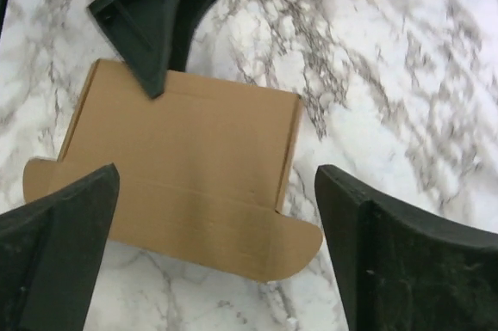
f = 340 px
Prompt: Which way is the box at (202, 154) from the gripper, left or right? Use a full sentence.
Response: From the hand's current position, the box at (202, 154) is to the left.

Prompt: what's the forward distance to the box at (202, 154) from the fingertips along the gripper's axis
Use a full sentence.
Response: Projected onto the approach axis, the distance from the fingertips to the box at (202, 154) comes to 7.0 cm.

